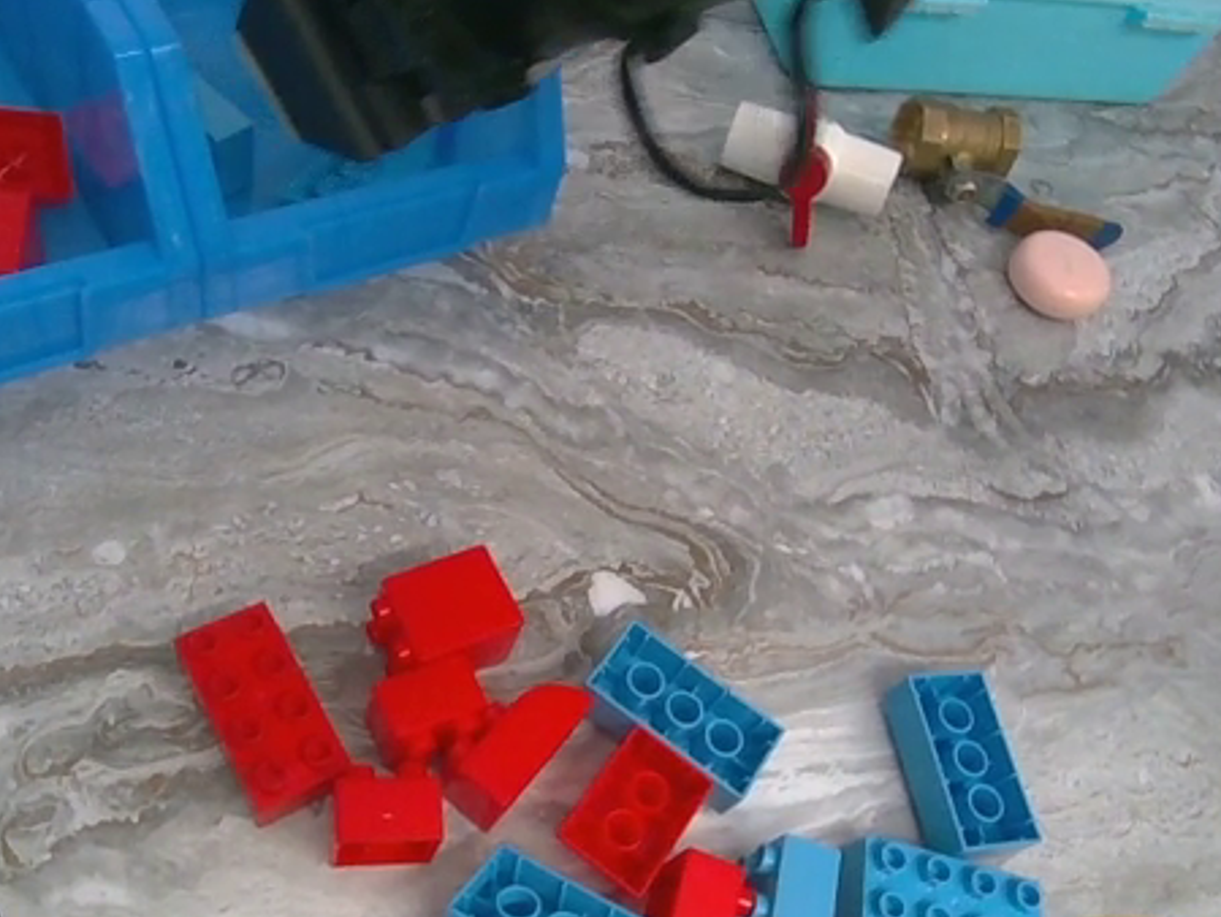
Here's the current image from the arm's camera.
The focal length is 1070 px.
To grasp the red lego at (259,698), the gripper must open about 1.2 inches.
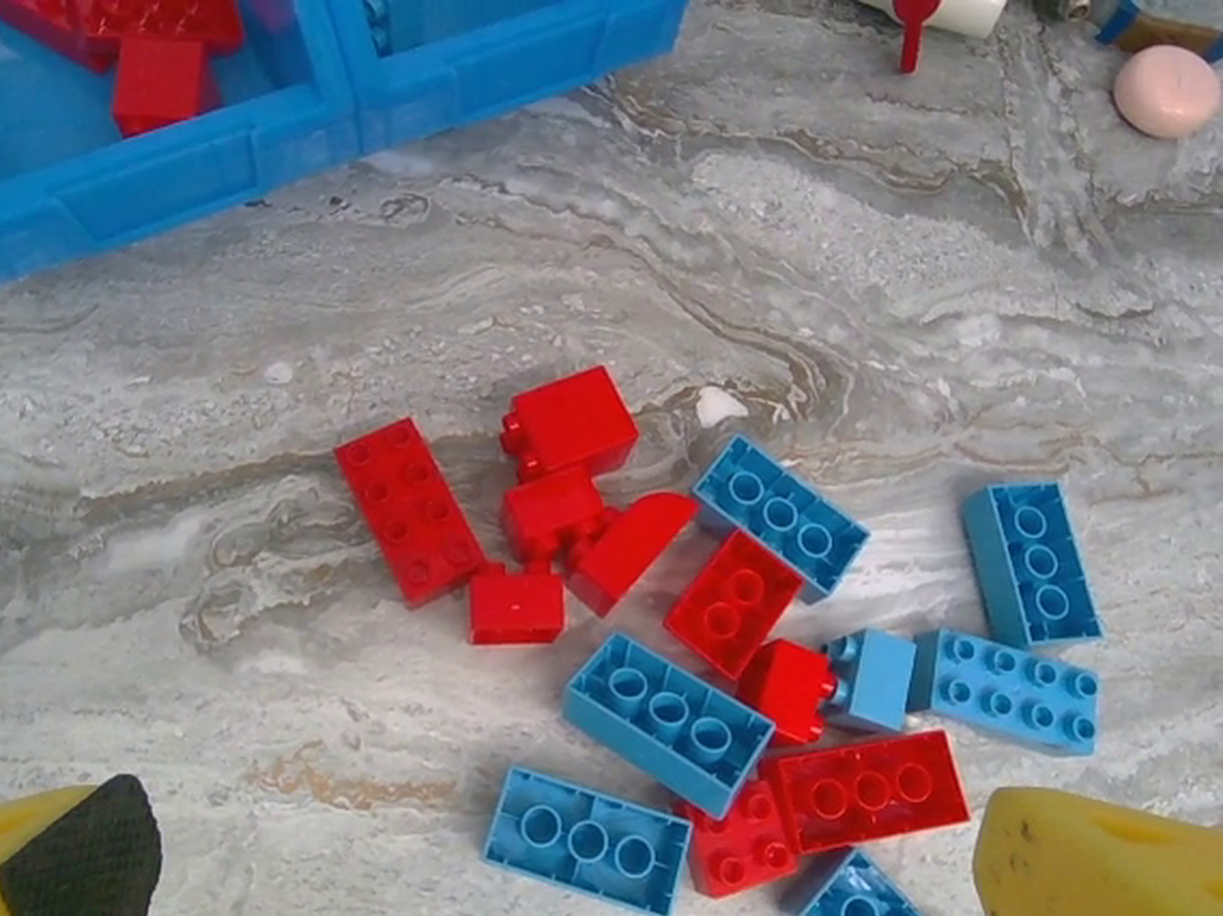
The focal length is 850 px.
To grasp the bright red rectangular plastic brick at (871,790), the gripper must open about 1.3 inches.
